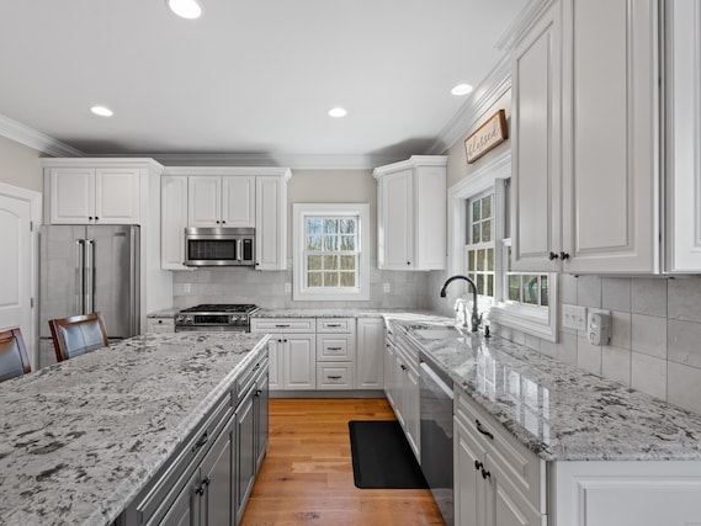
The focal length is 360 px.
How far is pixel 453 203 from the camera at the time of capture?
344 cm

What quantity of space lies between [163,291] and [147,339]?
1923 millimetres

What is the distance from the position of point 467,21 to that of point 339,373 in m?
3.10

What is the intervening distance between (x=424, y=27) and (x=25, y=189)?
3.77 metres

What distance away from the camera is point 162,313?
3.62 meters

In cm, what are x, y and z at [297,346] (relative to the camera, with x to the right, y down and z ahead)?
(-55, 86, 366)

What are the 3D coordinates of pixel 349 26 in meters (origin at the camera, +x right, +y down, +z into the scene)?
(-0.01, -1.26, 1.90)

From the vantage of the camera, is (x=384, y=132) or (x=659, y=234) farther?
(x=384, y=132)

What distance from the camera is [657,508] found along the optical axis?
3.31ft

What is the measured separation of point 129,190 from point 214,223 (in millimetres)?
871

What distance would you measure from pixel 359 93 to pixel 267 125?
3.31 feet

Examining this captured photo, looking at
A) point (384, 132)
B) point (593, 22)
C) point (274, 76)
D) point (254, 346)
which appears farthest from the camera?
point (384, 132)

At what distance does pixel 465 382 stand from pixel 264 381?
1352 millimetres

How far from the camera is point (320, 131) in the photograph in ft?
11.2

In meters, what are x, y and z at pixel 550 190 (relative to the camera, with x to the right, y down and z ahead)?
(0.77, -0.28, 1.43)

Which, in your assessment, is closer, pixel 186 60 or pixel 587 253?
pixel 587 253

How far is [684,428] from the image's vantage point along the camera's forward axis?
3.62 feet

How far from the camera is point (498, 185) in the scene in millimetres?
2645

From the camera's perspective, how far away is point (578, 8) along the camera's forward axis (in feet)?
4.12

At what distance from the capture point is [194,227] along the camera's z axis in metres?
3.82

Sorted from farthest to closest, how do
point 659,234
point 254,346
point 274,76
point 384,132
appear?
point 384,132 → point 274,76 → point 254,346 → point 659,234

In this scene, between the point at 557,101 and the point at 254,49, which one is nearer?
the point at 557,101

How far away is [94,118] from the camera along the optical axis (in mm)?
3050
